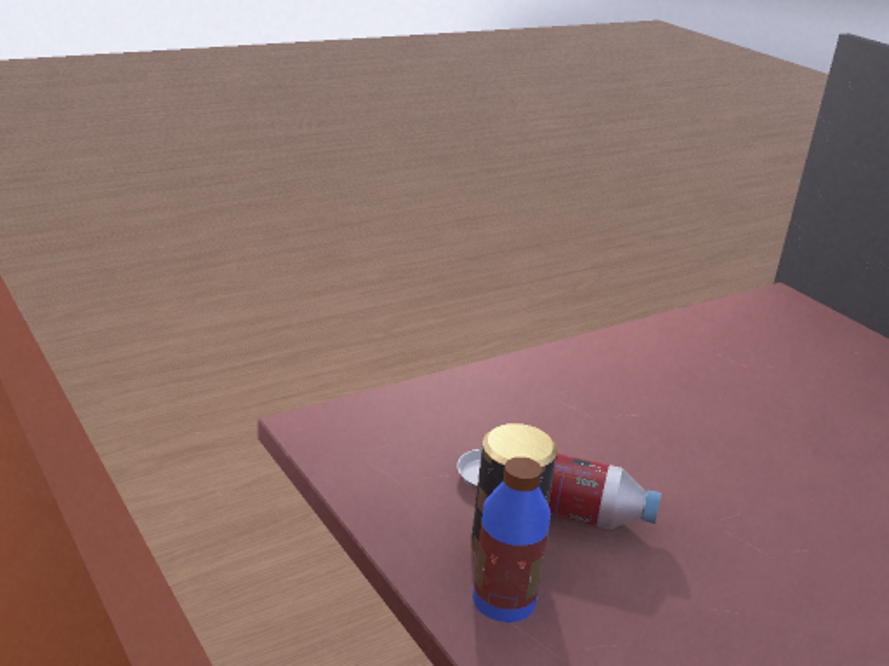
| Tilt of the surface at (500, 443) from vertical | 89° |
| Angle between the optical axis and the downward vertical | 61° |
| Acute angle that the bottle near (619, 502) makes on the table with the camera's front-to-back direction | 77° |
